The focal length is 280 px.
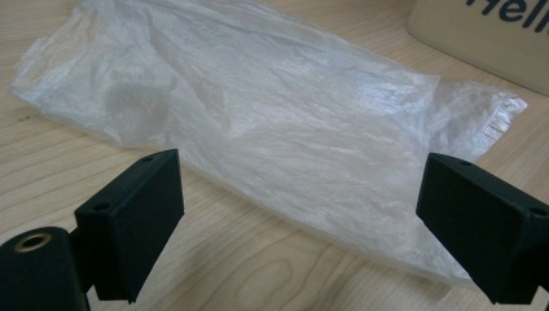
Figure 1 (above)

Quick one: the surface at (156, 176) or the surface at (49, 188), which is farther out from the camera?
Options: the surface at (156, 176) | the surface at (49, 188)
the surface at (49, 188)
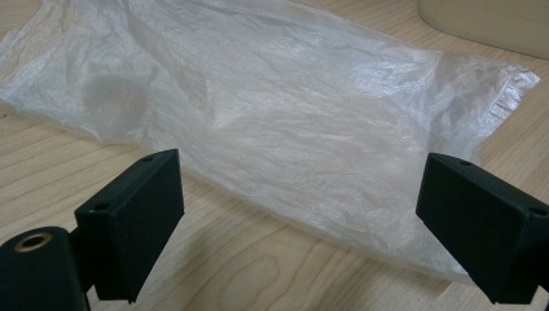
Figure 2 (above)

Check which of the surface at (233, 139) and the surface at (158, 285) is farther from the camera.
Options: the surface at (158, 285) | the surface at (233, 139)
the surface at (233, 139)
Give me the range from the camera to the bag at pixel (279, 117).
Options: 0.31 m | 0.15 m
0.15 m
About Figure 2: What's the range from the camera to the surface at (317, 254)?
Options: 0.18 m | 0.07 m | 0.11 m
0.11 m
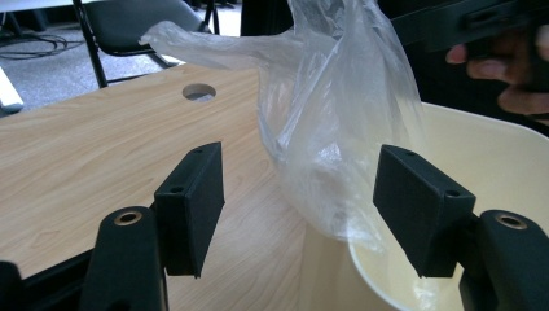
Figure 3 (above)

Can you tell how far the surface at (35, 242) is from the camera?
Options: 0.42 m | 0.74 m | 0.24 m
0.24 m
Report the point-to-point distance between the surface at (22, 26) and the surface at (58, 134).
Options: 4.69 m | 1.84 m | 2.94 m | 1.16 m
1.84 m
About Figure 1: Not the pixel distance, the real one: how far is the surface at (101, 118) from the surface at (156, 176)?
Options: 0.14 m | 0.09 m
0.09 m
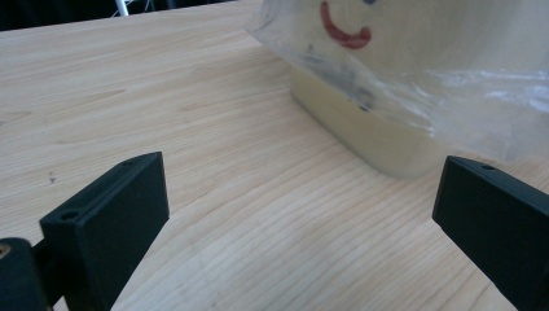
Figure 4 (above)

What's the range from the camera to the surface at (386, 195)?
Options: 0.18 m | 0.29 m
0.18 m
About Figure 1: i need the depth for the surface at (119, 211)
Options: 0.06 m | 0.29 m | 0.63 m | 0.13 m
0.06 m
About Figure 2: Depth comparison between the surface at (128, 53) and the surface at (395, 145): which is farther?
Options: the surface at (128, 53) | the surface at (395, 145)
the surface at (128, 53)
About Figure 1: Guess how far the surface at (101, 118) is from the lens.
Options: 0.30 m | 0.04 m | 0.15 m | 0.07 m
0.15 m
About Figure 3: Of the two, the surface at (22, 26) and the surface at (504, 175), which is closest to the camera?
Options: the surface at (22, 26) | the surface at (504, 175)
the surface at (504, 175)
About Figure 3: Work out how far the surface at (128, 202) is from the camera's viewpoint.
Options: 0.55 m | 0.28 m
0.28 m
